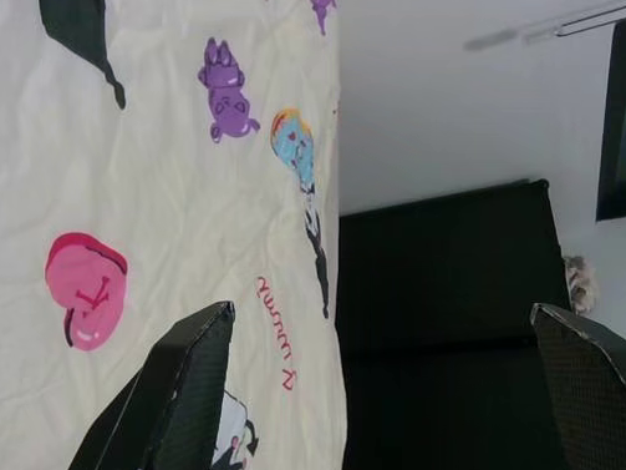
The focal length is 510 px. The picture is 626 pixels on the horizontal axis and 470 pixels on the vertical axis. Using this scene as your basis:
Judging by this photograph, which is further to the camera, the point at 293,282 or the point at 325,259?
the point at 325,259

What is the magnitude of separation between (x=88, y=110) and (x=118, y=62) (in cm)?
5.6

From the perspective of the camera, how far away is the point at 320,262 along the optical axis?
29.59 inches

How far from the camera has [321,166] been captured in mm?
831

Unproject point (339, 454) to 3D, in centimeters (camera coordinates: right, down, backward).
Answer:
(3.9, 32.3, -71.1)

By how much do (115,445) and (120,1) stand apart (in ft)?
1.286

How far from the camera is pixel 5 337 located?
0.273 meters

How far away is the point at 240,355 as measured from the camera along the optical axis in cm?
49.8

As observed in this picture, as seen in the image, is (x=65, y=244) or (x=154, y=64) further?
(x=154, y=64)

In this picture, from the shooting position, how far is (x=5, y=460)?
0.272 metres

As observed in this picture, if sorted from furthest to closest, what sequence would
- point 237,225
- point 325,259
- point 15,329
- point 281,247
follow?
point 325,259 > point 281,247 > point 237,225 > point 15,329

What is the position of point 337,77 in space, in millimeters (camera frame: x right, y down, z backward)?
(48, -293, -914)

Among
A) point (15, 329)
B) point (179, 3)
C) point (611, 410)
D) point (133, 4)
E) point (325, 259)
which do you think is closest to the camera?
point (611, 410)

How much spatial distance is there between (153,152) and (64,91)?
0.098m

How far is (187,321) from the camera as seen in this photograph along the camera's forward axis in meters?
0.103

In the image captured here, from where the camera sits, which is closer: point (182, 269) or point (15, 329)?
point (15, 329)

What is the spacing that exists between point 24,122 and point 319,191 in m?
0.558

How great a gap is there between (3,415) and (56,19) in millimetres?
237

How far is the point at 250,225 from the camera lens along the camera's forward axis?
1.848ft

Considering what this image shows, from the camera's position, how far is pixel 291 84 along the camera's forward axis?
73.4 centimetres

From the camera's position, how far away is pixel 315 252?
740mm

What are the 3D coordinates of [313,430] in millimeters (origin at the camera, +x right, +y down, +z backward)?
(1, 263, -654)

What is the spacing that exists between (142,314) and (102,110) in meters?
0.150
